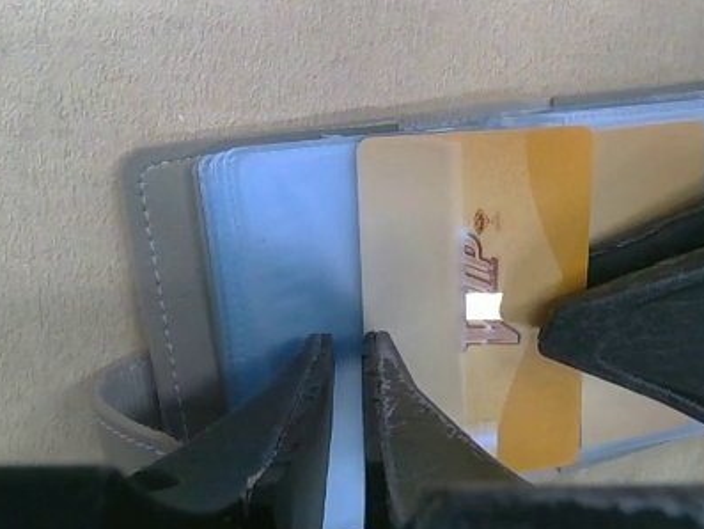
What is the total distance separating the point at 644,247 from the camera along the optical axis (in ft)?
0.53

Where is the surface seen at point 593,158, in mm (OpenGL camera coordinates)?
(58, 25, -163)

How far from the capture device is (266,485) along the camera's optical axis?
72 mm

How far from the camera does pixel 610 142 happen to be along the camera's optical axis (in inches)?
6.54

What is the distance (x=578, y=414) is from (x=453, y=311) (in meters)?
0.05

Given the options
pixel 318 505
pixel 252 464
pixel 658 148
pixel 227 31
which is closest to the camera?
pixel 252 464

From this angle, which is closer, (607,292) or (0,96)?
(0,96)

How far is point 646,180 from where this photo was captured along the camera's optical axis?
173mm

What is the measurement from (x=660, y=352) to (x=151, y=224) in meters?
0.11

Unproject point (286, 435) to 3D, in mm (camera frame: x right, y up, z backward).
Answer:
(-8, -22, -90)

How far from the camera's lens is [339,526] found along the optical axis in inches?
6.59

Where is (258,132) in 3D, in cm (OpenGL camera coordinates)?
(-1.9, 2.7, -14.1)

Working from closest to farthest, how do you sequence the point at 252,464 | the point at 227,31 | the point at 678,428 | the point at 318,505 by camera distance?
the point at 252,464 → the point at 318,505 → the point at 227,31 → the point at 678,428

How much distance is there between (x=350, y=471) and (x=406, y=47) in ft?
0.32

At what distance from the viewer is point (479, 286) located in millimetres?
159

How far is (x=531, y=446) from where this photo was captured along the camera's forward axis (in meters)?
0.18

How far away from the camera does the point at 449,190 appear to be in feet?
0.49

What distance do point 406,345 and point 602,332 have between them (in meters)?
0.04

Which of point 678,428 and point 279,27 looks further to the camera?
point 678,428

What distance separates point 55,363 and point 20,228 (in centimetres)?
2.7

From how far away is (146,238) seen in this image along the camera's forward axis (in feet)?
0.45

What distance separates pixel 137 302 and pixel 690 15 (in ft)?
0.53

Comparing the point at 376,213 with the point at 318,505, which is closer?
the point at 318,505
